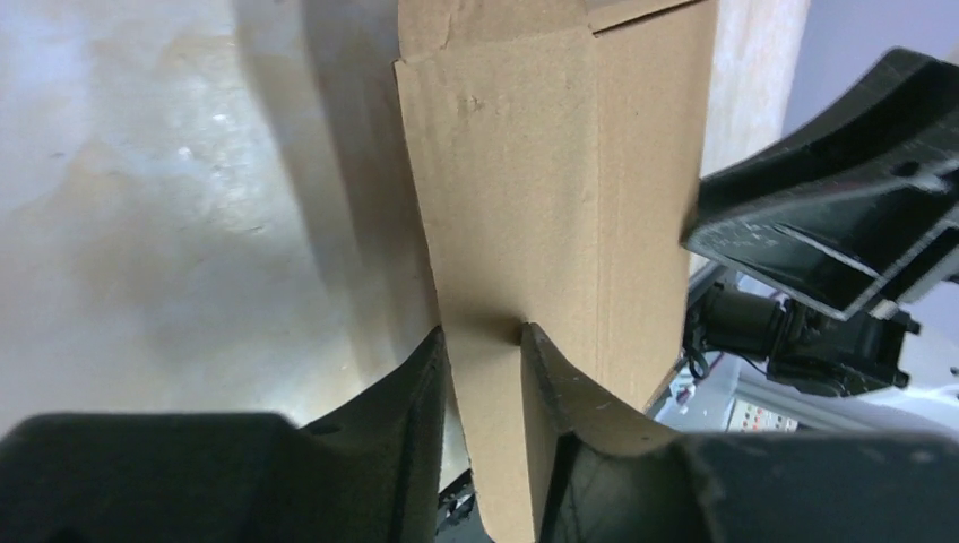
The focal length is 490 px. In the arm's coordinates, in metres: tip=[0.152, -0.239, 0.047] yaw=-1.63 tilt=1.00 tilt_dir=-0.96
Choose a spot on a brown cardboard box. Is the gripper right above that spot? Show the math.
Brown cardboard box: pixel (554, 87)
Spot straight below the gripper: (487, 335)
Gap right in the image ≈ 0.014 m
Gap up in the image ≈ 0.072 m
Image right, in the arm's axes = (cos(yaw), sin(yaw)) = (cos(-1.63), sin(-1.63)) = (-0.059, -0.998)
Image up, in the arm's axes = (-sin(yaw), cos(yaw)) = (0.998, -0.059)
Move = gap right · image right + gap up · image up = 0.014 · (-0.059, -0.998) + 0.072 · (0.998, -0.059) = (0.071, -0.018) m
Goal = tip + move = (0.152, -0.239) + (0.071, -0.018) = (0.223, -0.257) m
Distance to move = √(0.071² + (-0.018)²) = 0.073 m
Lined up (within 0.02 m)? 0.073 ≥ 0.02, so no
